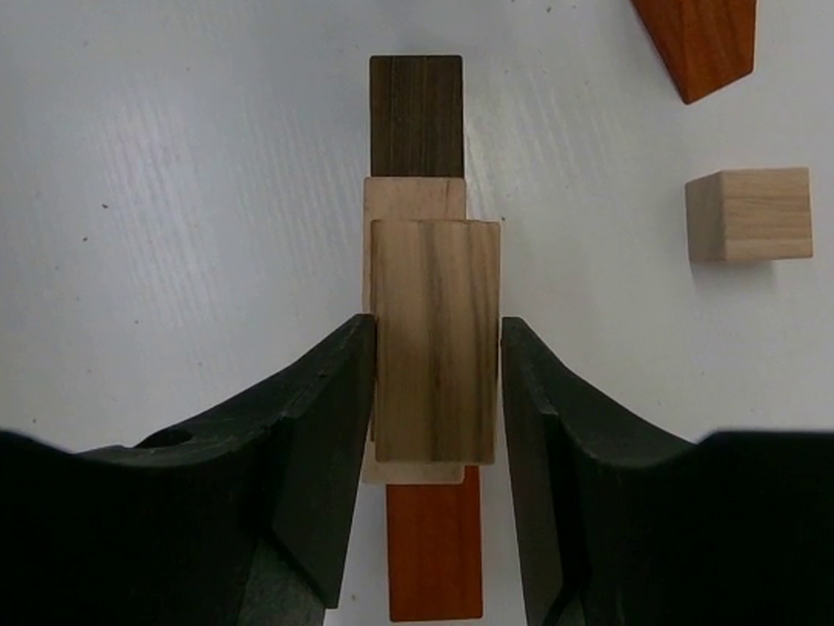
**Question:** distance camera the tan-brown block located at <745, 214>
Give it in centimeters. Just the number.
**Answer:** 19.3

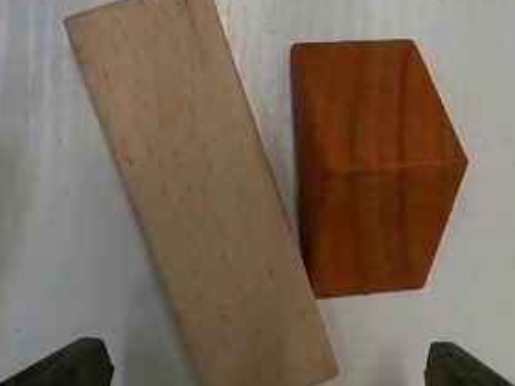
**Question:** distance camera the orange block located at <379, 155>
Give it in centimeters. Just the number.
**Answer:** 14.1

